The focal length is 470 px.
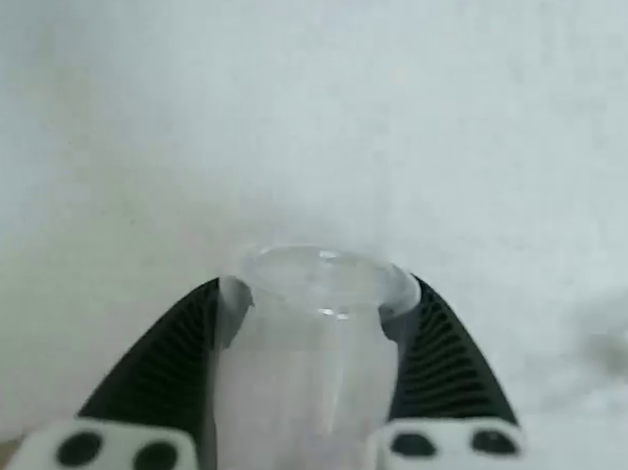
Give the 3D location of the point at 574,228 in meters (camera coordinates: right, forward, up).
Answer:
(0.067, 0.121, 0.002)

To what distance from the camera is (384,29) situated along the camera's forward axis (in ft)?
0.39

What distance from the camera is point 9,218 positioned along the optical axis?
5.63 inches

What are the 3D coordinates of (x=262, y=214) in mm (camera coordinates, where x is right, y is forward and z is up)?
(-14, 133, 6)

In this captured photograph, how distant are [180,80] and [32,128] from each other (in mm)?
47

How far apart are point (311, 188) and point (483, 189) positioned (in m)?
0.04

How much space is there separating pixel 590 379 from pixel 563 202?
5.0 cm

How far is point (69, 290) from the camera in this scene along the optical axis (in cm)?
14.6

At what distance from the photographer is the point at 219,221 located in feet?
0.44

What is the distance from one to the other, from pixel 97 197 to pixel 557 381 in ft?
0.46

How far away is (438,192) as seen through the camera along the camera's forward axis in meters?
0.12

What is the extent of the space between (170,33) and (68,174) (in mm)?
50

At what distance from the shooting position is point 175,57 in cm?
12.7

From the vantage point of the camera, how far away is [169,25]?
0.13 metres

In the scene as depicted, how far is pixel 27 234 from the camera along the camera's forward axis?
0.471 feet

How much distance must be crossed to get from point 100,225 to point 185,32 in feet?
0.20

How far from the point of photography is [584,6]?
4.40 inches

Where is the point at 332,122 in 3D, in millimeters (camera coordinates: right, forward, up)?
(5, 125, 30)
